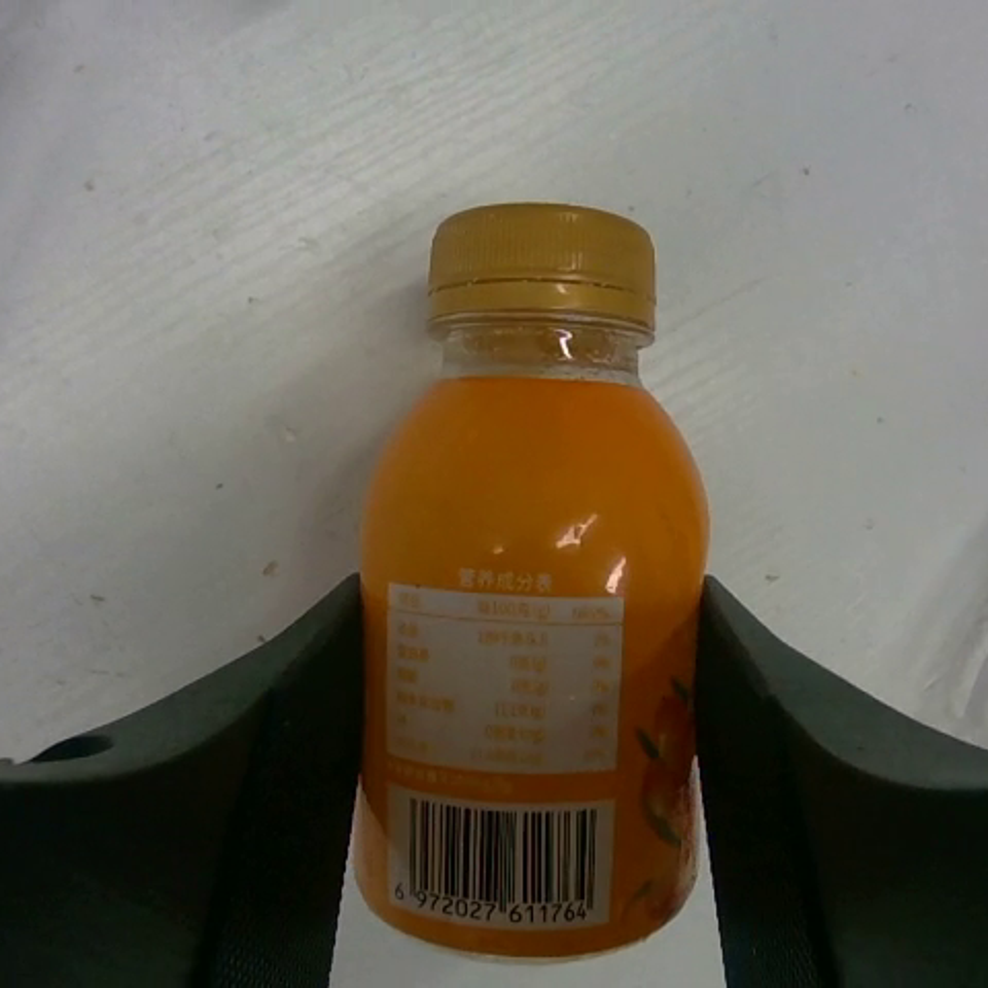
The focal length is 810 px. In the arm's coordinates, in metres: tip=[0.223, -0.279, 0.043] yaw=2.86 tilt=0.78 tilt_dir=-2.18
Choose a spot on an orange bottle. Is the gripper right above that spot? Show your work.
Orange bottle: pixel (530, 618)
Spot straight below the gripper: (528, 632)
Offset right in the picture: about -0.009 m
Offset up in the picture: about 0.012 m
Picture right, in the arm's axes = (cos(yaw), sin(yaw)) = (cos(2.86), sin(2.86)) = (-0.961, 0.278)
Picture up, in the arm's axes = (-sin(yaw), cos(yaw)) = (-0.278, -0.961)
Move = offset right * picture right + offset up * picture up = -0.009 * (-0.961, 0.278) + 0.012 * (-0.278, -0.961) = (0.005, -0.014) m
Target = tip + move = (0.223, -0.279) + (0.005, -0.014) = (0.228, -0.293) m
Distance to move = sqrt(0.005^2 + (-0.014)^2) = 0.015 m
Lined up (within 0.02 m)? 0.015 < 0.02, so yes
